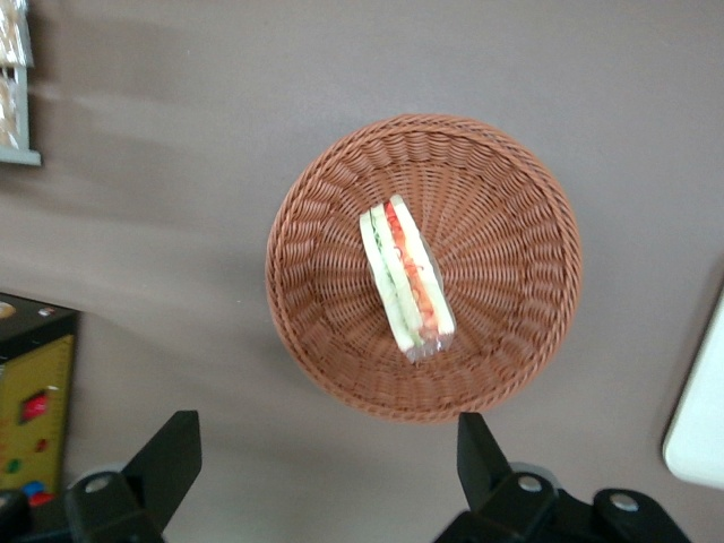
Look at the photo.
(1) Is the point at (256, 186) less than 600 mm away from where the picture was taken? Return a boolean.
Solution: True
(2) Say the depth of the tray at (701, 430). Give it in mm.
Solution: Approx. 485 mm.
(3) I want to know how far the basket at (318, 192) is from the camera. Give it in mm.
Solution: Approx. 412 mm.
